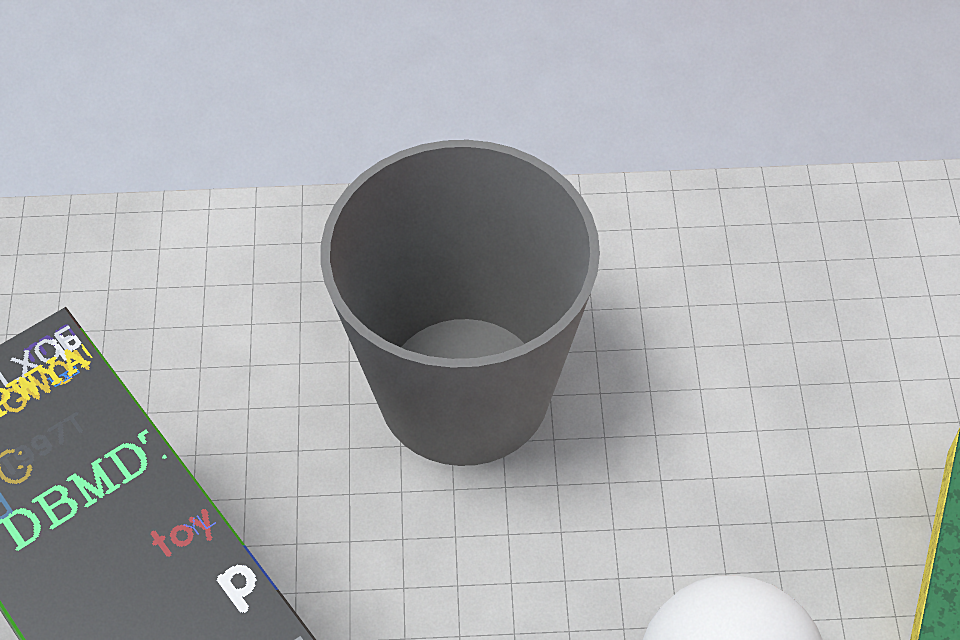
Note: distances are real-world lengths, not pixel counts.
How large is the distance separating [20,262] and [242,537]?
14.6 cm

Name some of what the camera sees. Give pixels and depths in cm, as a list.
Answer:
- cup (461, 291): 58.5 cm

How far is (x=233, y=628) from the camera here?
428 millimetres

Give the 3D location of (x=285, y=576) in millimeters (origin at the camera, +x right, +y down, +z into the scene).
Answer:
(-64, 85, 546)

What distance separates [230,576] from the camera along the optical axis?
0.436 metres

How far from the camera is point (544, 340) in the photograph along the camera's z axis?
1.621 feet

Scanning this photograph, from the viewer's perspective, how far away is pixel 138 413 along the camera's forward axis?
1.522 feet

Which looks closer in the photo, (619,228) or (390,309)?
(390,309)

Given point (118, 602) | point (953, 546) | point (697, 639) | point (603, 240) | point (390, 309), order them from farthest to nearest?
point (603, 240)
point (390, 309)
point (953, 546)
point (697, 639)
point (118, 602)

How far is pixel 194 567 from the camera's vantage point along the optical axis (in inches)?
17.24

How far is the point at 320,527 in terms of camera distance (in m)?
0.556

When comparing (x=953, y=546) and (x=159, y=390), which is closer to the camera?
(x=953, y=546)

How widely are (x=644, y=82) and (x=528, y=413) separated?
123.6 cm

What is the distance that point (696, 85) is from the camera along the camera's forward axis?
5.691 ft

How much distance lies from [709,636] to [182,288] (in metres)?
0.244

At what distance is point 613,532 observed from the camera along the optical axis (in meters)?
0.554

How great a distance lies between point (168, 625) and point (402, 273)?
0.581 ft

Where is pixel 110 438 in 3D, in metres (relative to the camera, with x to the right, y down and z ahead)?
(-0.103, 0.033, 0.459)
